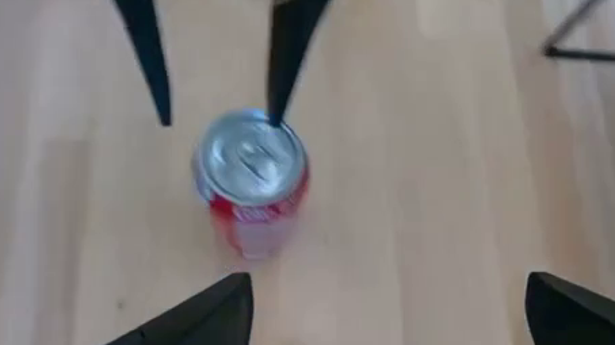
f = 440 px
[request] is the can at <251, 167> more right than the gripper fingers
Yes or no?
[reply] no
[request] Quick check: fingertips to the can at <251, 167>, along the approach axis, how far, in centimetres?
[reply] Around 13.0 cm forward.
